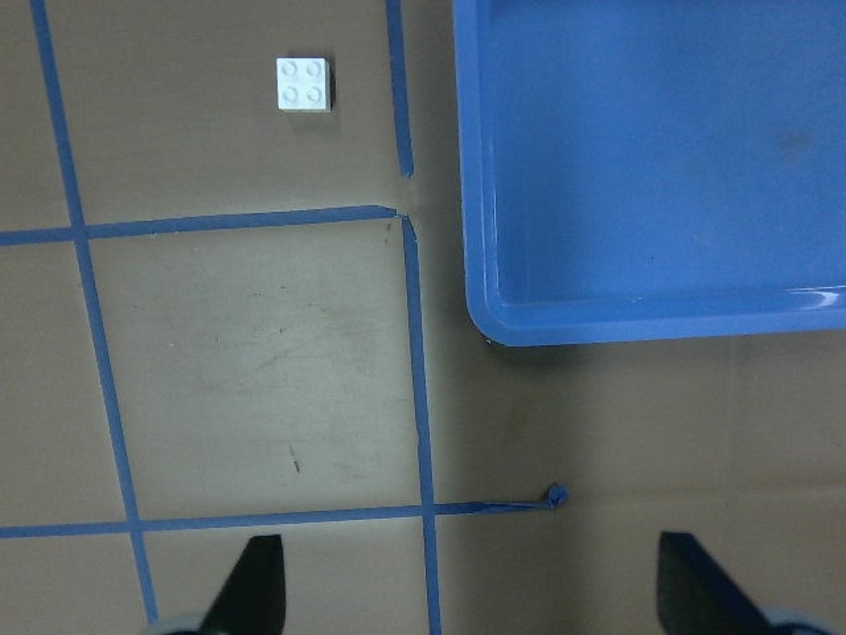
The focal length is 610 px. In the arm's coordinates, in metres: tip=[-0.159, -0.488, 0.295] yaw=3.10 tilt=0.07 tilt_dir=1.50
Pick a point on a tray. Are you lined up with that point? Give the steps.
Tray: at (647, 171)
Going straight down, the gripper lands at: (446, 320)
Gap right in the picture ≈ 0.143 m
Gap up in the picture ≈ 0.106 m
Picture right, in the arm's axes = (cos(yaw), sin(yaw)) = (cos(3.10), sin(3.10)) = (-0.999, 0.042)
Picture up, in the arm's axes = (-sin(yaw), cos(yaw)) = (-0.042, -0.999)
Move = gap right * picture right + gap up * picture up = 0.143 * (-0.999, 0.042) + 0.106 * (-0.042, -0.999) = (-0.147, -0.100) m
Goal = tip + move = (-0.159, -0.488) + (-0.147, -0.100) = (-0.306, -0.588) m
Length of the move = sqrt((-0.147)^2 + (-0.100)^2) = 0.178 m
Lined up (within 0.02 m)? 0.178 >= 0.02, so no
